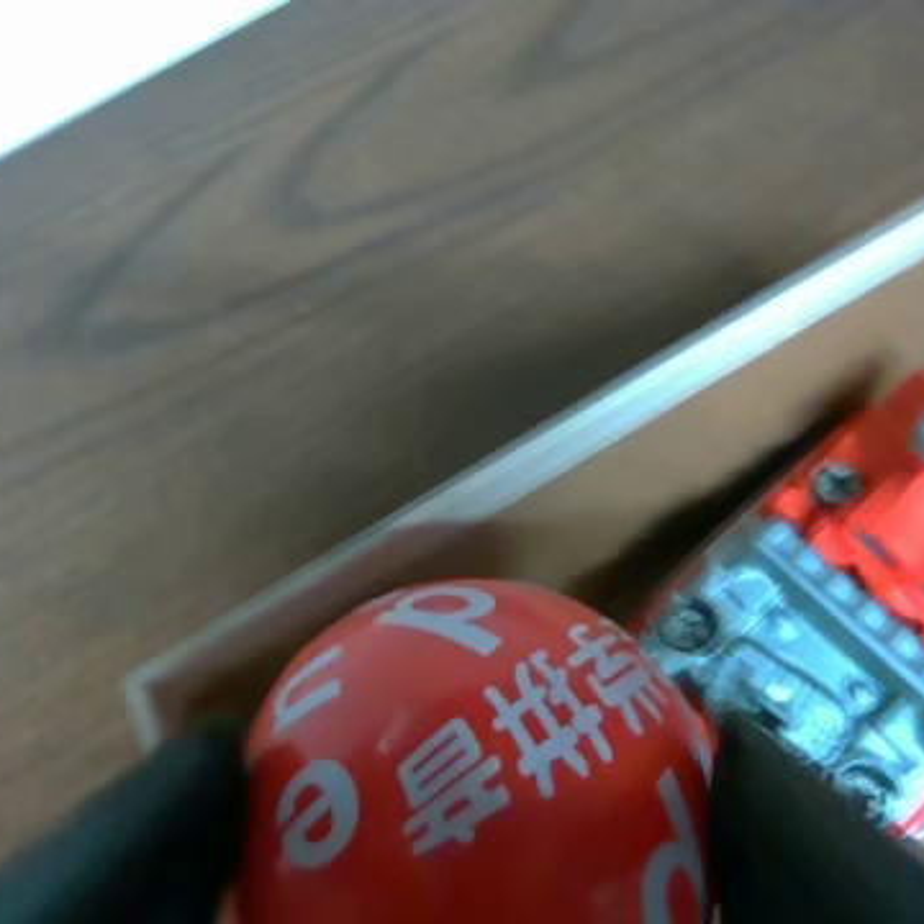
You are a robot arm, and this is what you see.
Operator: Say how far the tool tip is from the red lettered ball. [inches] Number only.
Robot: 0.9
